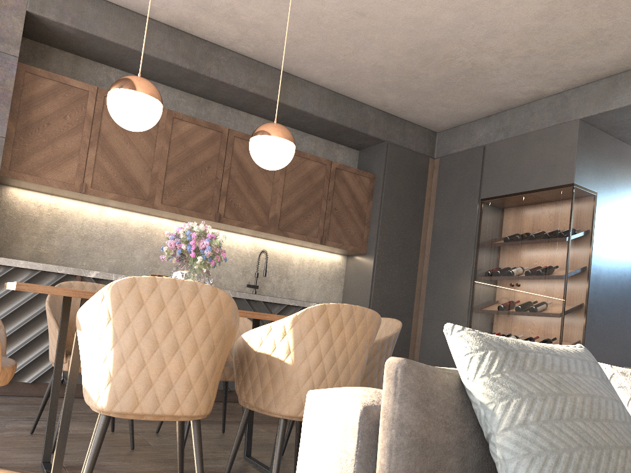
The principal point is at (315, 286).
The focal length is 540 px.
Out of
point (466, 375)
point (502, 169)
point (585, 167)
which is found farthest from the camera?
point (502, 169)

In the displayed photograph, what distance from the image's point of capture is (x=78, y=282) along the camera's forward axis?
3.04 m

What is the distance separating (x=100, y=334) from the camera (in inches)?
66.6

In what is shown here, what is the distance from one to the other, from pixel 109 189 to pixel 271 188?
1.47 m

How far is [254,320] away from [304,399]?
1.05 m

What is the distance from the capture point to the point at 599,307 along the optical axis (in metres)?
4.81

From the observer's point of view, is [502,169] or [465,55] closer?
[465,55]

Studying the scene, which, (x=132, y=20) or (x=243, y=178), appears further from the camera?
(x=243, y=178)

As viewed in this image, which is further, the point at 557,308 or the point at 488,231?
the point at 488,231

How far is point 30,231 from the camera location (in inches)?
172

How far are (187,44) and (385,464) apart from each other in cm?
436

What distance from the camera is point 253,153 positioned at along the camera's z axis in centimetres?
276

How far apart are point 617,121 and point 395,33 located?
6.75ft

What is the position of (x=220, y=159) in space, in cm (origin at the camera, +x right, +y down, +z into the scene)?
(-85, -114, 488)

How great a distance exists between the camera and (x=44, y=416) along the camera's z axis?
333 cm

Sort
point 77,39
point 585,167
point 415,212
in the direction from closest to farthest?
point 77,39, point 585,167, point 415,212

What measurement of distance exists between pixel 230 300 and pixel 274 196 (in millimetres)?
3511

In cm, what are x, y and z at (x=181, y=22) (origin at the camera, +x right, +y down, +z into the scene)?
(-109, -214, 442)

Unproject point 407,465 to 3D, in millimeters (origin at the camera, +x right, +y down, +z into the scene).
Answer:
(191, 370, 1125)

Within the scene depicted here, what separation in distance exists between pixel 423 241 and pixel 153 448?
3.95 metres

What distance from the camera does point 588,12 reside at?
368cm

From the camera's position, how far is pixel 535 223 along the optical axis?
488 centimetres

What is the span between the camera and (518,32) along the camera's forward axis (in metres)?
4.00
